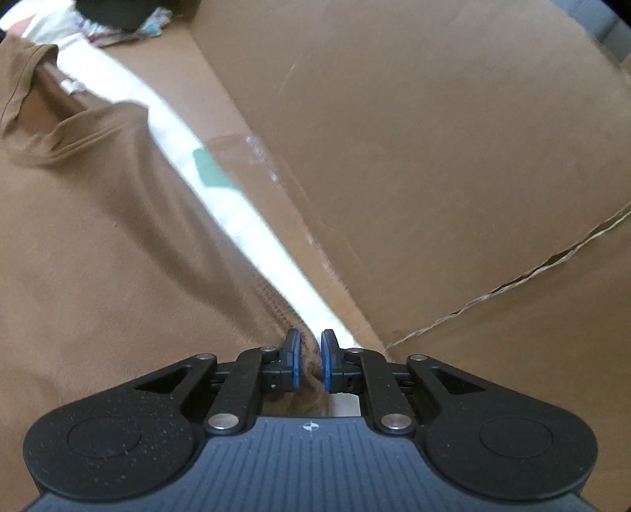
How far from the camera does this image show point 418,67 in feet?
0.376

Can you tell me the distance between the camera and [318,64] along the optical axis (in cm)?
16.6

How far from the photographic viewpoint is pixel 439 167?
0.413 feet

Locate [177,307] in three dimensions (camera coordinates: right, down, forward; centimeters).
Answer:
(-6.3, 1.8, 12.6)

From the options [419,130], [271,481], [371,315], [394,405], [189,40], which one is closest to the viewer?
[271,481]

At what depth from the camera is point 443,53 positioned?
0.101 metres

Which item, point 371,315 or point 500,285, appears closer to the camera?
point 500,285

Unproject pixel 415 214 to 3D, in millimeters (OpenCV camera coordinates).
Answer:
(54, -28, 146)

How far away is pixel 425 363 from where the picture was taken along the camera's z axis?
0.085 metres

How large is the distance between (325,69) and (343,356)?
17.4cm

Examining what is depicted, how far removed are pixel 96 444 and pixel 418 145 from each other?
16.6 centimetres

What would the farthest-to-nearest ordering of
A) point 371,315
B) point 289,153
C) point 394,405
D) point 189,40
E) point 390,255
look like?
point 189,40 > point 289,153 > point 371,315 > point 390,255 > point 394,405

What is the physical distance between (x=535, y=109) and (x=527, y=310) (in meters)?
0.085

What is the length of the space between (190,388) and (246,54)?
0.951ft

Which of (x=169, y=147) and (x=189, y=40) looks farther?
(x=189, y=40)

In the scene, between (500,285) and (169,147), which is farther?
(169,147)

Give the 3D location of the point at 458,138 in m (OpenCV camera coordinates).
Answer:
(0.067, -0.060, 0.113)

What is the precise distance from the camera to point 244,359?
0.088 m

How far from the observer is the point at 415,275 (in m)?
0.156

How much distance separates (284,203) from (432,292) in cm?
11.6

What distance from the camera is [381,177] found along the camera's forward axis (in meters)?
0.156

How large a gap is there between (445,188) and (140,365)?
16.1 cm

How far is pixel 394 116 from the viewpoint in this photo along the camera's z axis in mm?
137
